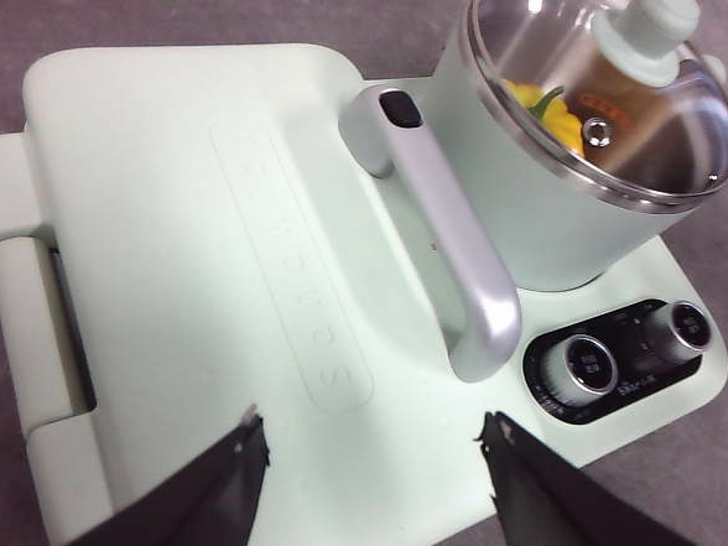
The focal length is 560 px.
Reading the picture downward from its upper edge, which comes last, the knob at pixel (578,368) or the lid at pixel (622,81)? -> The knob
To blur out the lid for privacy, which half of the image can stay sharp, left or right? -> Left
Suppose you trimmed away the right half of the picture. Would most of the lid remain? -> No
